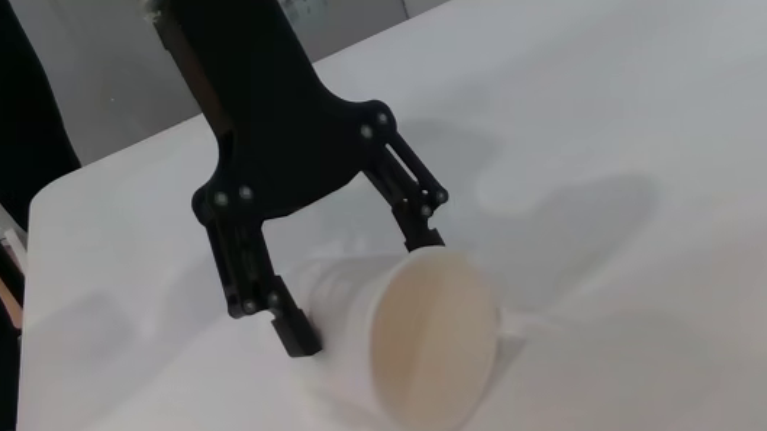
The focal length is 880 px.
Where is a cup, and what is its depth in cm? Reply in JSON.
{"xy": [406, 324], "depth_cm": 32.7}
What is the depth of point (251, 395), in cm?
41.7
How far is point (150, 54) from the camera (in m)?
2.09
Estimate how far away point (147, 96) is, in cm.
212.6
